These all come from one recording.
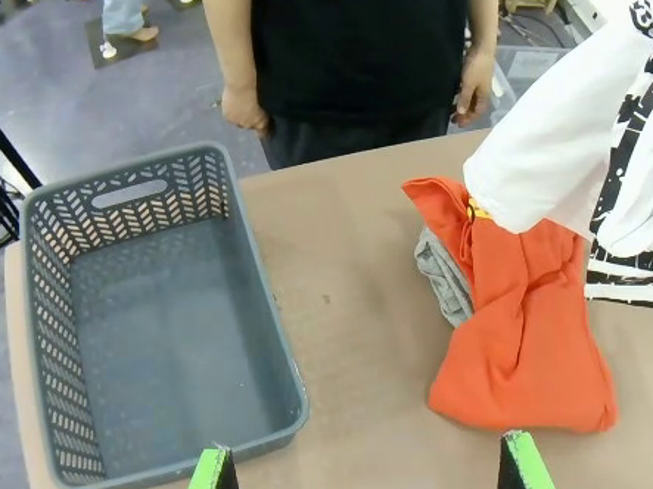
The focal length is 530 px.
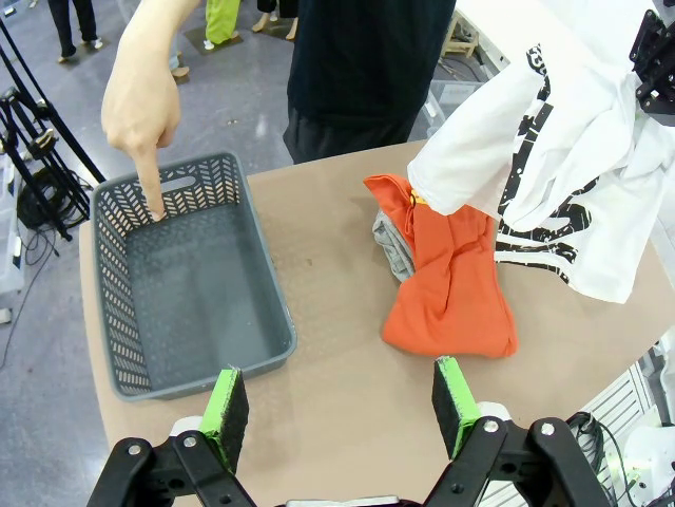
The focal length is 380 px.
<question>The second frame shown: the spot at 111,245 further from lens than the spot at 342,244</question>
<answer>No.</answer>
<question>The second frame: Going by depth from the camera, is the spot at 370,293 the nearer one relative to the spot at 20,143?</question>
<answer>Yes.</answer>
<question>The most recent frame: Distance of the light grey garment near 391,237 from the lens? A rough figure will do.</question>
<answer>Maybe 58 centimeters.</answer>
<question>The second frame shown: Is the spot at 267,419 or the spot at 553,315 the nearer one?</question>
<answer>It's the spot at 267,419.</answer>
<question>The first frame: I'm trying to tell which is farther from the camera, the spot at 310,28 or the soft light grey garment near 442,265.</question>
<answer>My answer is the spot at 310,28.</answer>
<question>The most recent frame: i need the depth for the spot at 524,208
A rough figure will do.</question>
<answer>About 29 centimeters.</answer>
